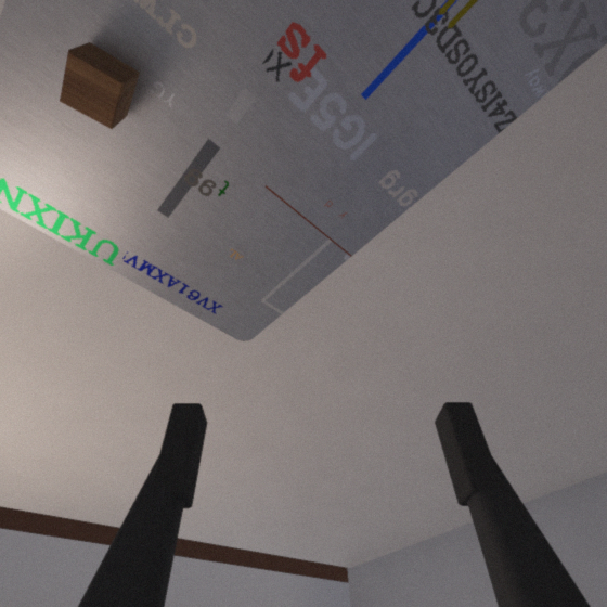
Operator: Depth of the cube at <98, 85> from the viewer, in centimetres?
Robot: 21.1cm.
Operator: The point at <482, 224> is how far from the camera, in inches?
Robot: 12.1in.
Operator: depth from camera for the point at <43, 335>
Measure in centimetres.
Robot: 39.0cm.
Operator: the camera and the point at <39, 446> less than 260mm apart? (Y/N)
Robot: N.
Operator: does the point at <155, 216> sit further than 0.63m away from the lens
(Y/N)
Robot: N.
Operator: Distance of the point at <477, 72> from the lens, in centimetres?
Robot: 23.5cm.
